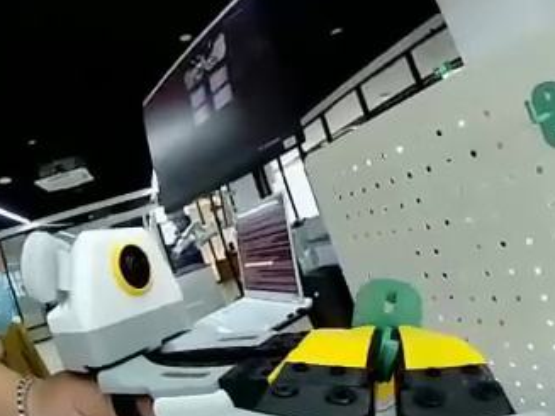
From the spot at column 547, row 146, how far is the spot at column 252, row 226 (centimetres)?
Close to 81.2 cm.
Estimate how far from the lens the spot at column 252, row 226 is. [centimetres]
About 95.5 cm.
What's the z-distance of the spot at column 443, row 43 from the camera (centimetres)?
315.6 cm, roughly.
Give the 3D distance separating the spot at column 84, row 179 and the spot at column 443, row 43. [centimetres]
~536.3 cm
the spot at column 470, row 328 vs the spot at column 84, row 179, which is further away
The more distant is the spot at column 84, row 179.
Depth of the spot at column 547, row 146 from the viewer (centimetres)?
About 18.6 cm.
